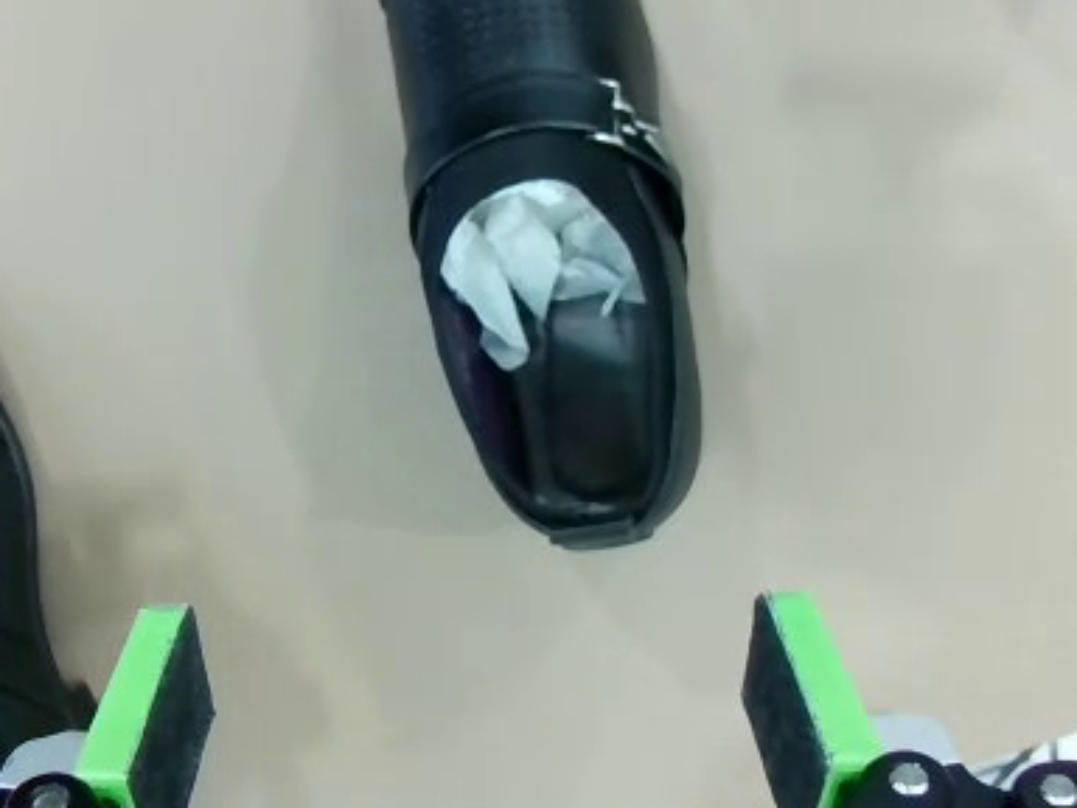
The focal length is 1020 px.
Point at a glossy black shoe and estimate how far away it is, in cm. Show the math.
Pixel: (509, 1)
Opposite edges: (407, 173), (657, 139)
Size in pixels = sqrt((657 - 407)^2 + (173 - 139)^2) = 252 px
True size ≈ 7.5 cm
Depth = focal length * true size / size in pixels = 1020 * 7.5 / 252 = 30.4 cm
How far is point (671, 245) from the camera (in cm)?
29.6
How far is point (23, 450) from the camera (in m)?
0.420
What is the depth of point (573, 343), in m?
0.282
